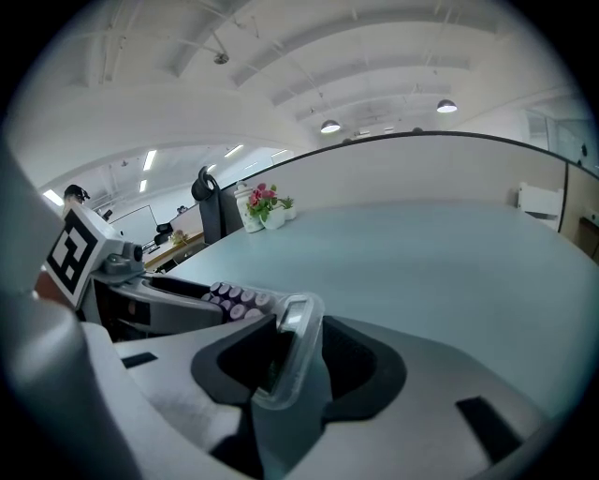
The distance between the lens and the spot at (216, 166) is 202.0 inches.
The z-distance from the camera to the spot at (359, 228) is 13.2 inches.
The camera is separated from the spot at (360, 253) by 9.6 inches.
